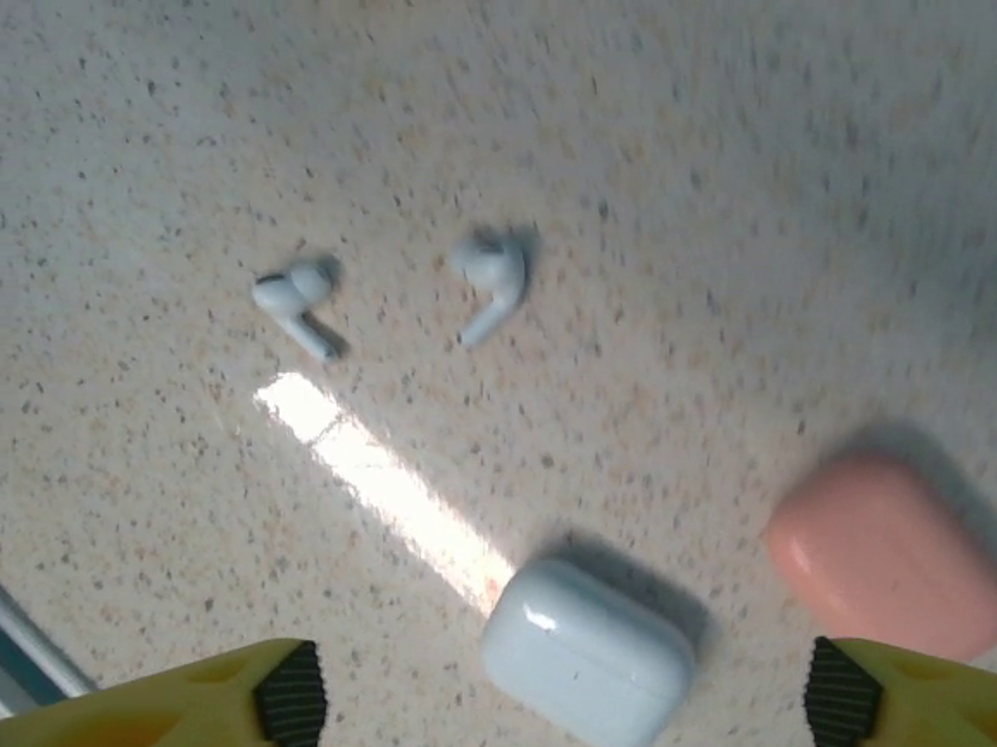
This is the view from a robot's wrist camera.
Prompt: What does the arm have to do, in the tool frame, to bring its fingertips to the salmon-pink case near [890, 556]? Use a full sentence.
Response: Using the gripper's own axes, the move from the fingertips to the salmon-pink case near [890, 556] is 82 millimeters right, 31 millimeters down and 67 millimeters forward.

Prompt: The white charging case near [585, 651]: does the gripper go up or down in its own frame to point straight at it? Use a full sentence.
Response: In the gripper's own frame, the vertical direction toward the white charging case near [585, 651] is down.

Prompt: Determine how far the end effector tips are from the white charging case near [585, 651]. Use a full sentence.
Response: From the end effector fingertips to the white charging case near [585, 651] it is 99 millimeters.

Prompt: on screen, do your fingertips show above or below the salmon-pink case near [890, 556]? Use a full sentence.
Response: In the 2D image, the fingertips are below the salmon-pink case near [890, 556].

